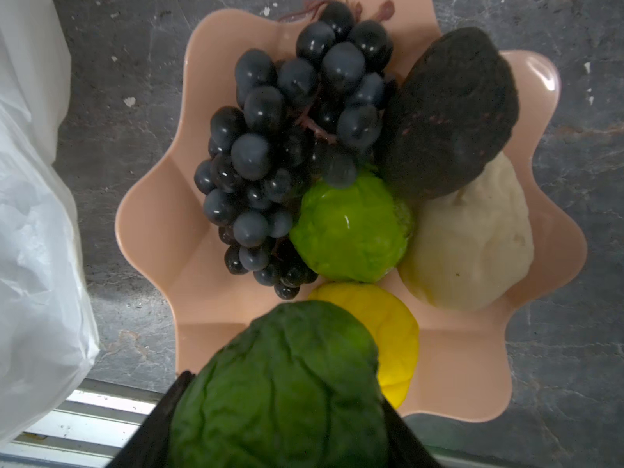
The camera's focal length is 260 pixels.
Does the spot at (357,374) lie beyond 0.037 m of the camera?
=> yes
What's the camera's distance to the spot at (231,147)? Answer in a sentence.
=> Its depth is about 0.117 m.
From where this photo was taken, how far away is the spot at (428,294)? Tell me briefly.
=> Depth: 0.164 m.
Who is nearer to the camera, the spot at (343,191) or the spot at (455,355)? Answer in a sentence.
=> The spot at (343,191) is nearer the lens.
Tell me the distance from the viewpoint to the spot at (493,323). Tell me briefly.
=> About 0.190 m from the camera.
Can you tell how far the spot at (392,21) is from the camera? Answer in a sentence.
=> It's 0.147 m away.
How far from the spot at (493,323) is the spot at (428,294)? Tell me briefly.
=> Somewhere around 0.062 m.
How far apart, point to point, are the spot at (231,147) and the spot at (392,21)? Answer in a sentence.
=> I get 0.110 m.
